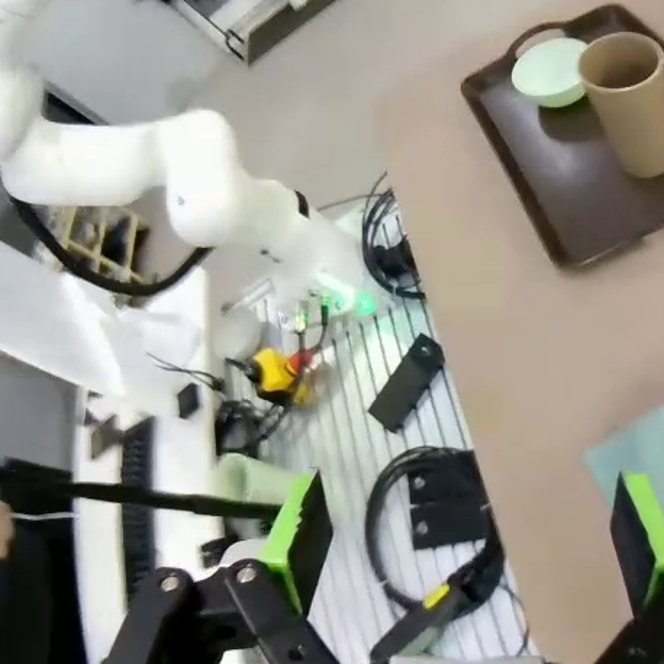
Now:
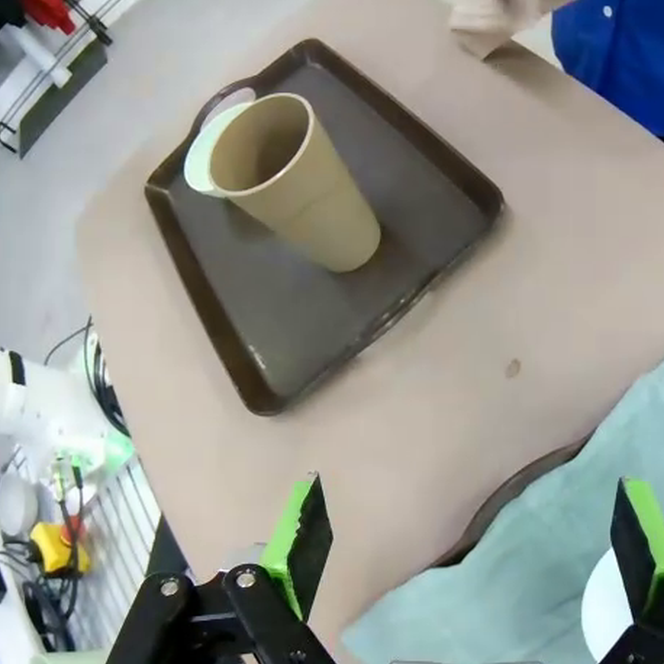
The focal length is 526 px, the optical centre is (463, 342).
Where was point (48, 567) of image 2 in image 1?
[267, 387]
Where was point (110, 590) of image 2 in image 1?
[319, 422]
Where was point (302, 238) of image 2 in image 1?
[628, 139]
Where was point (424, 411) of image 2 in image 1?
out of view
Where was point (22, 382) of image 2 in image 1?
[306, 215]
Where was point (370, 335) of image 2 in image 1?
[655, 227]
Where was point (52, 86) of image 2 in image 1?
[288, 6]
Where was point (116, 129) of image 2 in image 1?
[356, 55]
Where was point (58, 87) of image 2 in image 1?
[294, 9]
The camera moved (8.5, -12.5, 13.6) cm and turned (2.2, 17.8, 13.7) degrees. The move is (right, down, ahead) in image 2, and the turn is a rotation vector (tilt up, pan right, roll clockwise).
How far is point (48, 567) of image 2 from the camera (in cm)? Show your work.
Match in image 1: (267, 387)
Lens distortion: too large to triangulate
Depth by eye ≈ 54.5 cm
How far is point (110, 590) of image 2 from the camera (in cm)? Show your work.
Match in image 1: (319, 422)
Lens distortion: too large to triangulate
Depth by eye ≈ 59.8 cm
